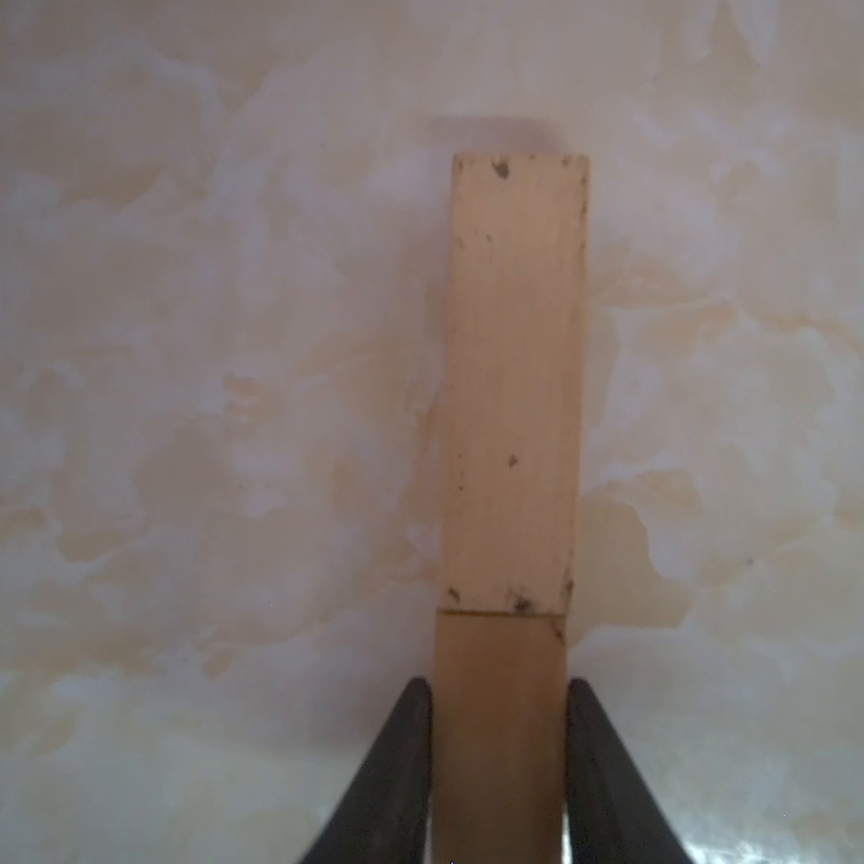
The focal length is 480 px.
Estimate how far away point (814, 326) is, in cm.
9.8
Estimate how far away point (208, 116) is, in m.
0.10
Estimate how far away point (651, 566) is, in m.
0.10
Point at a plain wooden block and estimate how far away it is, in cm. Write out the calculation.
Pixel: (500, 655)
Opposite edges: (433, 737), (564, 740)
Size in the image = √((564 − 433)² + (740 − 737)²) = 131 px
Real size ≈ 2.2 cm
Distance from the camera = focal length × real size ÷ size in the image = 480 × 2.2 ÷ 131 = 8.1 cm
